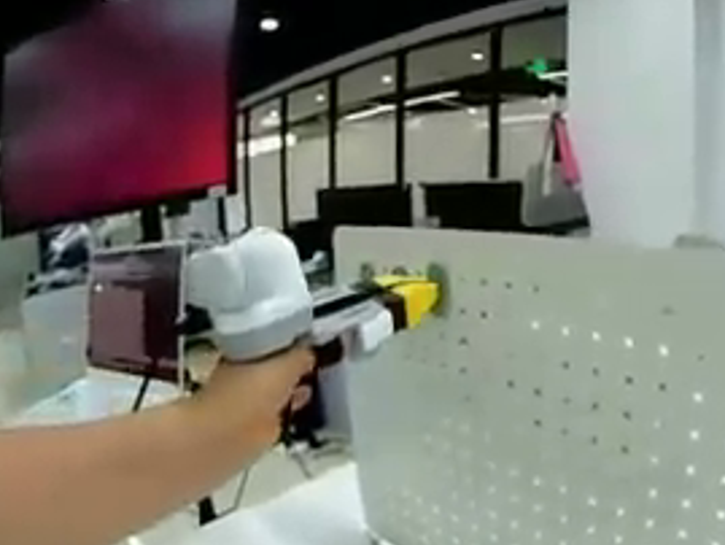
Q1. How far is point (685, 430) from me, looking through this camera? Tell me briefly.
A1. 29.9 centimetres from the camera.

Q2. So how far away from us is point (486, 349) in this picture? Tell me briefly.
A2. Somewhere near 43.7 centimetres.

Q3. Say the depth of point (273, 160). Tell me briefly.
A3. I'd say 593.4 centimetres.

